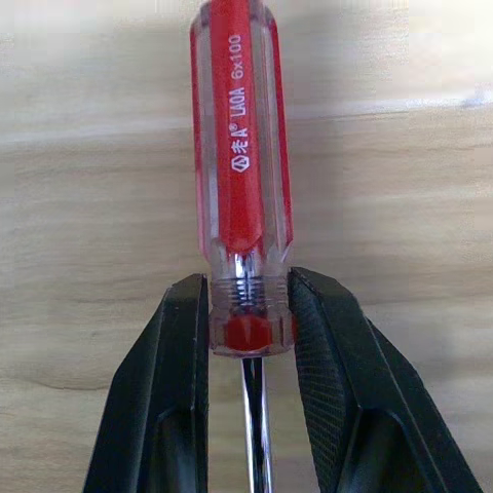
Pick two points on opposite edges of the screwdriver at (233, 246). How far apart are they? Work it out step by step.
Real size ≈ 2.1 cm
Edges: (200, 248), (290, 244)
Apparent size = √((290 - 200)² + (248 - 244)²) = 90 px
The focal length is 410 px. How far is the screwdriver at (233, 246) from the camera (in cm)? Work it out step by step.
Depth = focal length · real size / apparent size = 410 · 2.1 / 90 = 9.6 cm
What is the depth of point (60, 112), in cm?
11.7
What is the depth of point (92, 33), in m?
0.12
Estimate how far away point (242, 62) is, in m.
0.09
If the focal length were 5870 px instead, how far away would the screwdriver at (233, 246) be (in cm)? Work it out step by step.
Depth = focal length · real size / apparent size = 5870 · 2.1 / 90 = 137.0 cm
